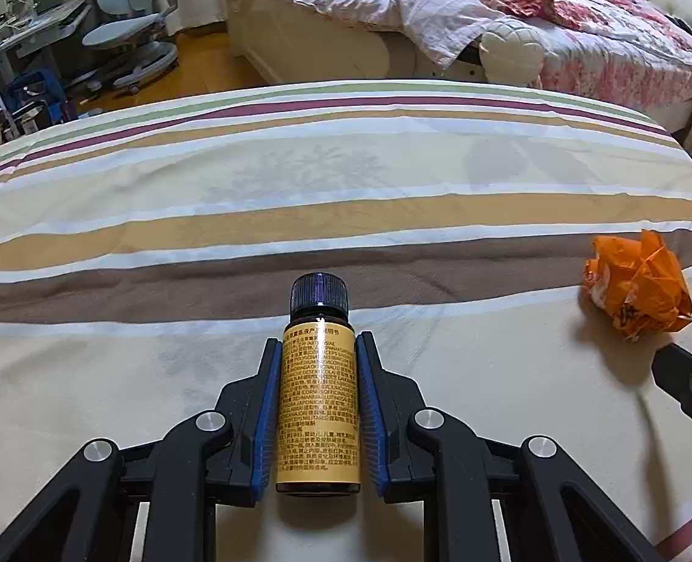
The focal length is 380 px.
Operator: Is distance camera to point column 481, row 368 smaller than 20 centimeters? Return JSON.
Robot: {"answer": true}
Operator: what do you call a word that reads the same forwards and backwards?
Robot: it's called a palindrome, like "level".
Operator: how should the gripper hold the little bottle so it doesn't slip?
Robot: firmly but gently, by its sides
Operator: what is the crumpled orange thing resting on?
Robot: it's resting on the striped cloth.
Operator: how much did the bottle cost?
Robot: can't tell from the photo
